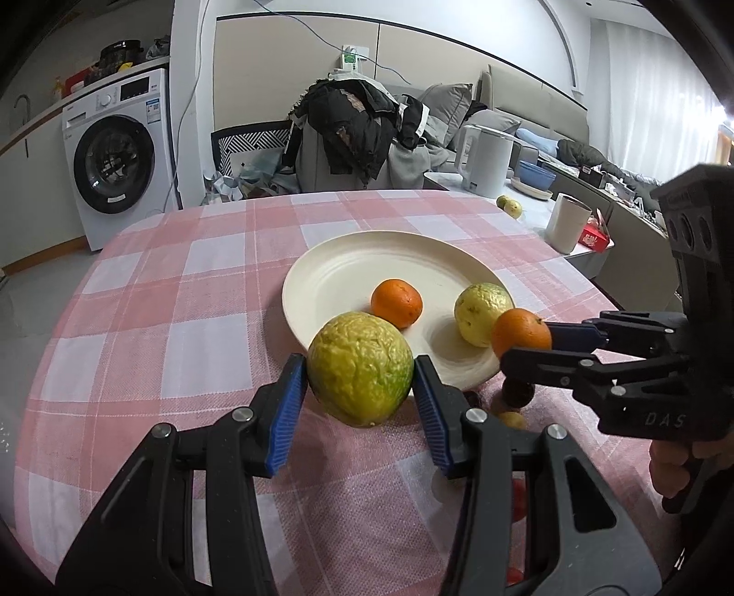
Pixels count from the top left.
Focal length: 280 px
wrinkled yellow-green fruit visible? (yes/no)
Yes.
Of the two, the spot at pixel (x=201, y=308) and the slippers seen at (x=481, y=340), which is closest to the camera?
The camera can't see the slippers from here.
